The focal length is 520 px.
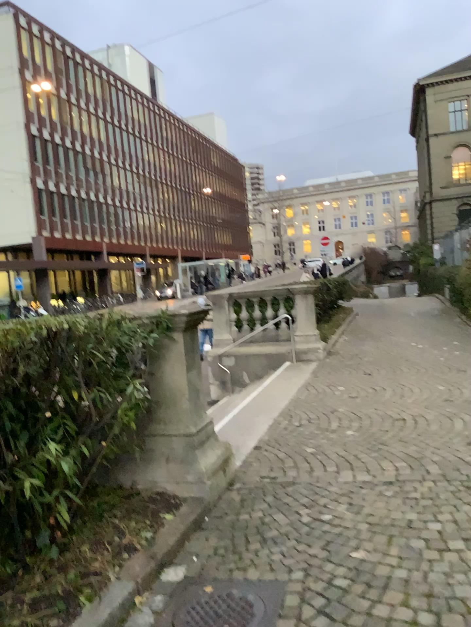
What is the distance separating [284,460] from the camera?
4.52 metres

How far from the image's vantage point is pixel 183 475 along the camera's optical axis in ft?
12.8

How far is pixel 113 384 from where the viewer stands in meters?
3.39

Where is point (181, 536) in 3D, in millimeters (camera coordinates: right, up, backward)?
(-336, -1463, -3301)

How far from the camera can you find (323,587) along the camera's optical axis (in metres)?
2.66

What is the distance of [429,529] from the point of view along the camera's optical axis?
3.09 metres

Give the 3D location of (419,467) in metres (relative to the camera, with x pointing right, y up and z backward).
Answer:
(1.44, -1.25, -4.03)

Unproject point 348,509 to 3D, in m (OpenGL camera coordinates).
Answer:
(0.76, -1.36, -3.48)

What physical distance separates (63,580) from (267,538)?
121 centimetres

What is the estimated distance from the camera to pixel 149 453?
12.8 ft

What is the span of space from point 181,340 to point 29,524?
1.59m

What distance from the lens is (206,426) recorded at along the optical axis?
4.14 metres

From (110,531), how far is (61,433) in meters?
0.74

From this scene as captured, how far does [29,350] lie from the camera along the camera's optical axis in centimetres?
286

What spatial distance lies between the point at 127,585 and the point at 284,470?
1.86m

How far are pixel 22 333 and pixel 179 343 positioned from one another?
4.83 feet

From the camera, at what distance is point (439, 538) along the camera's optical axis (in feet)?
9.73
